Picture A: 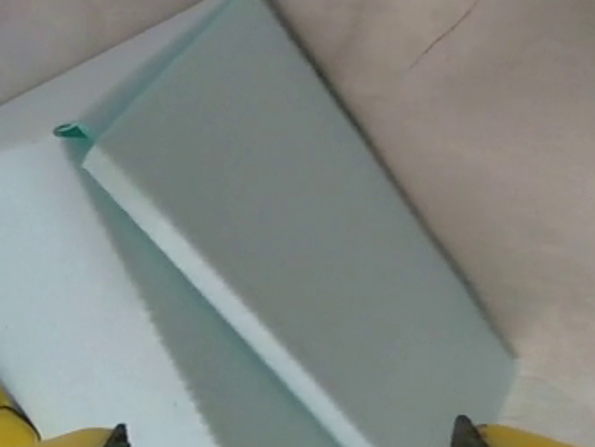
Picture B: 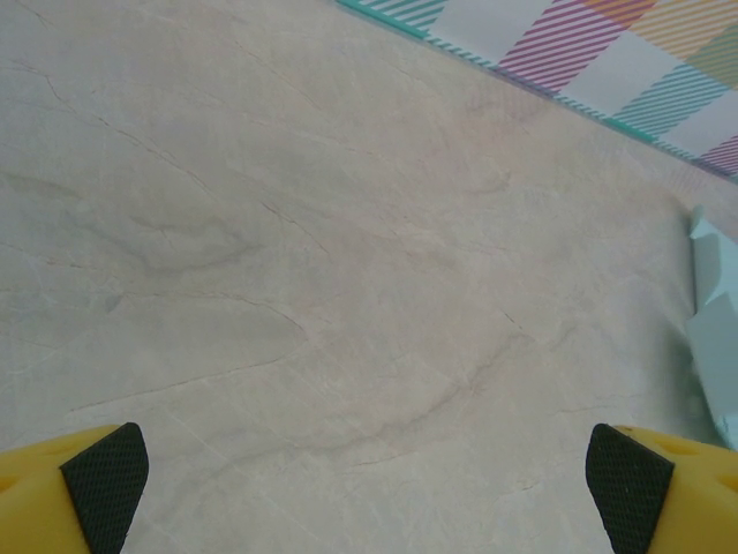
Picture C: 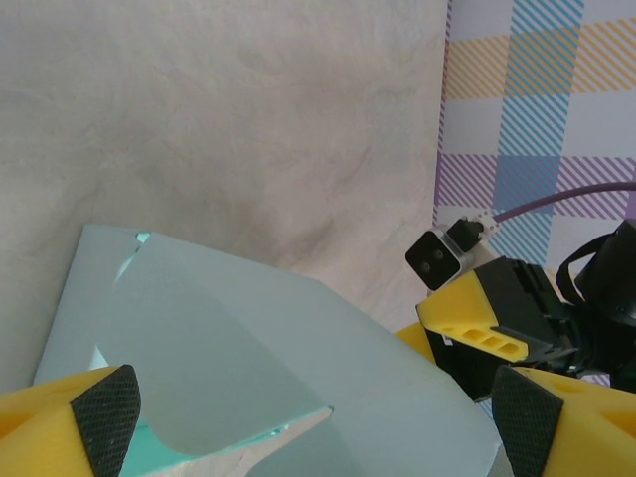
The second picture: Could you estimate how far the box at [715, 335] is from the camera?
37.4 cm
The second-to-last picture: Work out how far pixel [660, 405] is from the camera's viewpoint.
37.6 cm
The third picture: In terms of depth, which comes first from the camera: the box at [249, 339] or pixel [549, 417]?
pixel [549, 417]
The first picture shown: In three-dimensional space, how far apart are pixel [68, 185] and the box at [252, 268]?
3.0 cm
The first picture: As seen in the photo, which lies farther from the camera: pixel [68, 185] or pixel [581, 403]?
pixel [581, 403]
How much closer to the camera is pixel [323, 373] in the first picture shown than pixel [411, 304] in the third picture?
48.2 cm
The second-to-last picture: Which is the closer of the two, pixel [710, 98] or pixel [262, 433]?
pixel [262, 433]
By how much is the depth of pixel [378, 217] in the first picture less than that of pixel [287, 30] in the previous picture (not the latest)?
22.2 cm
